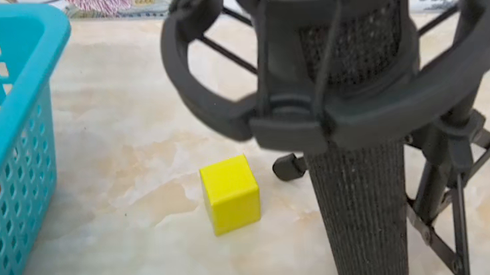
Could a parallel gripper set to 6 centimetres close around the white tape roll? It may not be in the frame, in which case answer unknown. unknown
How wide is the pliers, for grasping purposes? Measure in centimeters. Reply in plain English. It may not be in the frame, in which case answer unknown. unknown
Point to the yellow cube. It may not be in the frame, in which case answer unknown. (229, 195)
